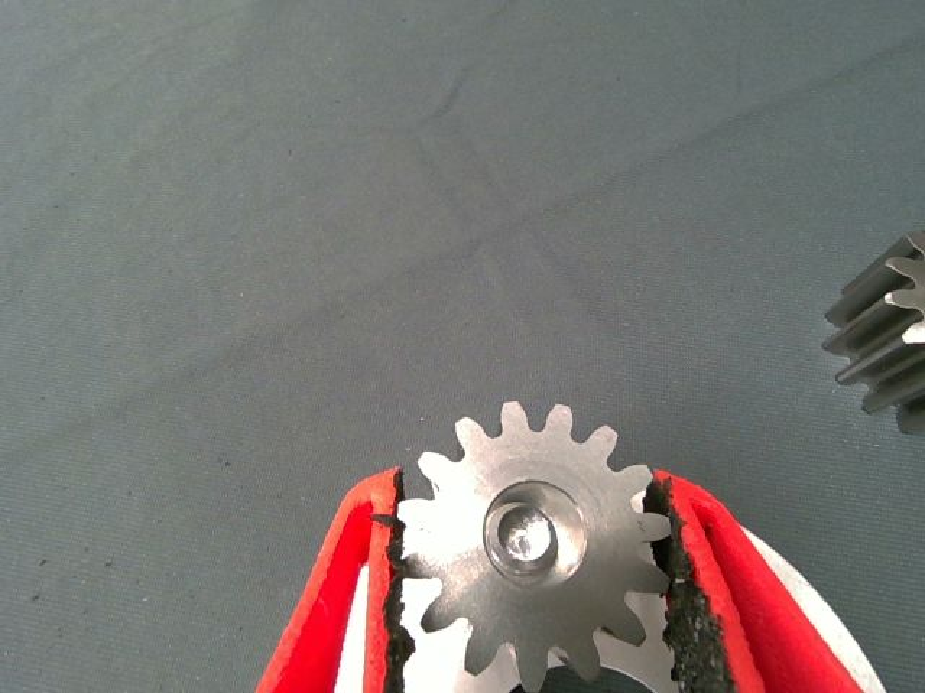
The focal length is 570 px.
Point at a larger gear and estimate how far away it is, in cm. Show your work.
Location: (535, 537)
Edges: (417, 551), (656, 541)
Size in the image = √((656 - 417)² + (551 - 541)²) = 239 px
Physical size ≈ 3.4 cm
Depth = focal length × physical size / size in the image = 570 × 3.4 / 239 = 8.1 cm
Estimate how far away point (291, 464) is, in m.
0.16
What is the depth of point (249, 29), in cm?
22.8
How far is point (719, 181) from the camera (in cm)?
18.7
